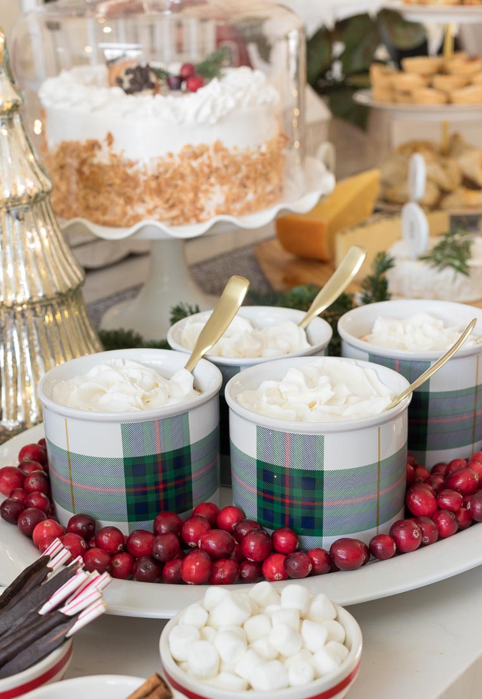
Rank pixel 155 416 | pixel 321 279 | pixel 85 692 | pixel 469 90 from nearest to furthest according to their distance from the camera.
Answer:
pixel 85 692
pixel 155 416
pixel 321 279
pixel 469 90

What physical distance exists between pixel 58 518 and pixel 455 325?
0.34 meters

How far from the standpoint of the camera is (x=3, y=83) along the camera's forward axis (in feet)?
2.46

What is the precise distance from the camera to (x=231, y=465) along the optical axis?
2.01 ft

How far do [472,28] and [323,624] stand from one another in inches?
132

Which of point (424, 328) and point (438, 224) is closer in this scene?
point (424, 328)

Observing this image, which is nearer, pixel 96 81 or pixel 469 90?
pixel 96 81

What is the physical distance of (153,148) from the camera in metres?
0.96

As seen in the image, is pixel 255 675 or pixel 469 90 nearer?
pixel 255 675

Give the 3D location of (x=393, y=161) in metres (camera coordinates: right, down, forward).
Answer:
(0.26, -0.33, 1.60)

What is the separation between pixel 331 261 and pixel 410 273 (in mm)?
247

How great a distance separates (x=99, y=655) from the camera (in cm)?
52

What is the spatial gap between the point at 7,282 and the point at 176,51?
18.7 inches

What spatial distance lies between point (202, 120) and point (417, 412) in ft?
1.47

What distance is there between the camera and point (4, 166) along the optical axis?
30.0 inches

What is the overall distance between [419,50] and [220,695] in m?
2.29

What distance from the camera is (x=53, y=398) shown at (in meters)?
0.59

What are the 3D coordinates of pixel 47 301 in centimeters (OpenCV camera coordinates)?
(-17, -4, 80)

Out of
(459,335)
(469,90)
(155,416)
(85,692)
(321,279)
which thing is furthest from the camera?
(469,90)

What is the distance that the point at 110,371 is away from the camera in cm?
62

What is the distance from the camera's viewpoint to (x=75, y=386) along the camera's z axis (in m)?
0.61

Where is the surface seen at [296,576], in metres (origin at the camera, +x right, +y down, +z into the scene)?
(0.03, 0.13, 0.53)

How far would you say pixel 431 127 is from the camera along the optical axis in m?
2.64
